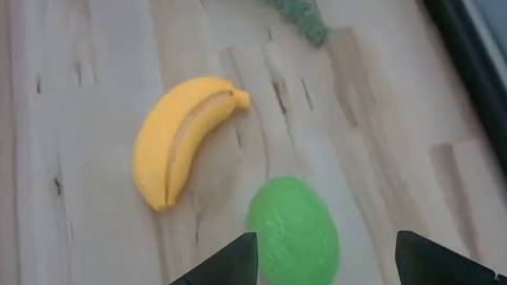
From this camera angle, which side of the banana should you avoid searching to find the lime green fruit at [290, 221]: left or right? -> left
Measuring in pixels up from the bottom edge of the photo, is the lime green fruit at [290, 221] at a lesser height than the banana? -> yes
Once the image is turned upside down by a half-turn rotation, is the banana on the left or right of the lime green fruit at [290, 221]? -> right
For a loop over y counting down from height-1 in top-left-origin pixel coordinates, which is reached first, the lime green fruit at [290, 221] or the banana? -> the lime green fruit
